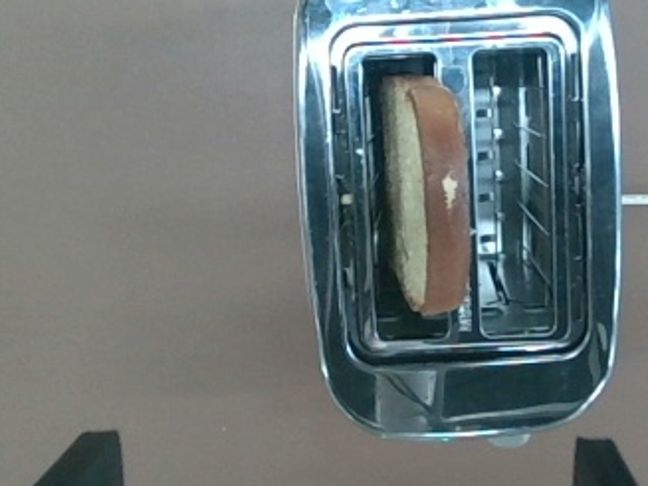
To get the tool pointing straight at the bread, which way do I go and by how much?
right: 2.0 centimetres and up: 5.2 centimetres
To get the tool pointing straight at the toaster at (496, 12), which way do I go and by how much?
right: 5.4 centimetres and up: 11.2 centimetres
Tool tip moves 8.1 centimetres along its heading. Still short of the bread afterwards?
yes
How far is the toaster in front of your fingers, counting only the direction they point?
20.4 centimetres
